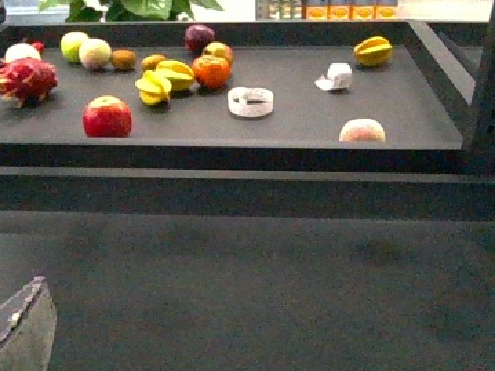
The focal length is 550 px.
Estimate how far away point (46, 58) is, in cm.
153.9
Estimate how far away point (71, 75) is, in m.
1.419
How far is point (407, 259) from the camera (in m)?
0.758
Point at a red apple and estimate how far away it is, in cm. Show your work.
Pixel: (106, 116)
Opposite edges: (83, 116), (131, 116)
Apparent size = 131 - 83 = 48 px
Physical size ≈ 9.3 cm
Depth = focal length · physical size / apparent size = 550 · 9.3 / 48 = 106.6 cm
